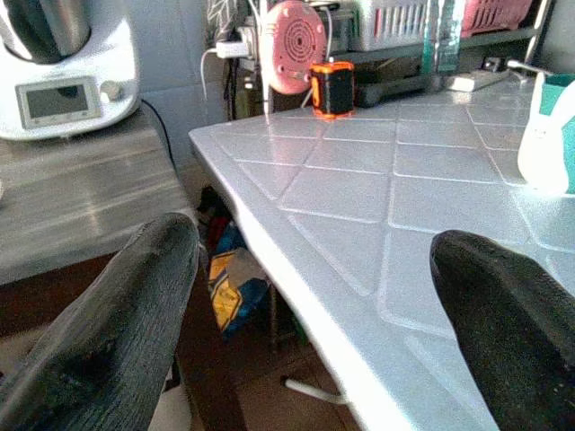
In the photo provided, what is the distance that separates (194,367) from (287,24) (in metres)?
0.537

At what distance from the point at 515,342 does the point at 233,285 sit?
733 millimetres

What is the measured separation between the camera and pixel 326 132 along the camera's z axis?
552 millimetres

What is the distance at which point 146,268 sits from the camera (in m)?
0.072

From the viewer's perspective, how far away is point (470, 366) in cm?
8.2

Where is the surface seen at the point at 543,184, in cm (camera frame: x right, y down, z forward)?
(22.8, -2.6, 32.3)

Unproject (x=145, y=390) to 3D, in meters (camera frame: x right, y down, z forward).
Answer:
(-0.027, 0.034, 0.068)

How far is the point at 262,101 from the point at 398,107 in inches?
10.00

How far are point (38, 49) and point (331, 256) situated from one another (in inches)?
25.60

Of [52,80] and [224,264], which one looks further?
[224,264]

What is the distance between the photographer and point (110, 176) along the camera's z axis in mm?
463

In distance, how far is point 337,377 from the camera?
20.9cm

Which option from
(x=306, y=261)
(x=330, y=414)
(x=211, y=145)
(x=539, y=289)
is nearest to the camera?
(x=539, y=289)

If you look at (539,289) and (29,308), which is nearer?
(539,289)

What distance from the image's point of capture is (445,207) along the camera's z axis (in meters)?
0.321

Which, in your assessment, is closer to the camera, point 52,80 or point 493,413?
point 493,413

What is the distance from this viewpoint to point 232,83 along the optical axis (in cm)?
83.7

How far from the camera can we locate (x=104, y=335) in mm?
57

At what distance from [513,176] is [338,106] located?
0.320 metres

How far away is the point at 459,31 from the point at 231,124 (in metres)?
0.502

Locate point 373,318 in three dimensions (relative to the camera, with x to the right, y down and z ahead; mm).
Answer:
(50, 62, 214)

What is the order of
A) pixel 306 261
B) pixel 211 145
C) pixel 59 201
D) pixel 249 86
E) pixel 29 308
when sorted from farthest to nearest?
1. pixel 249 86
2. pixel 211 145
3. pixel 59 201
4. pixel 29 308
5. pixel 306 261

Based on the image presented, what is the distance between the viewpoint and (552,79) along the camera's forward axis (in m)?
0.315
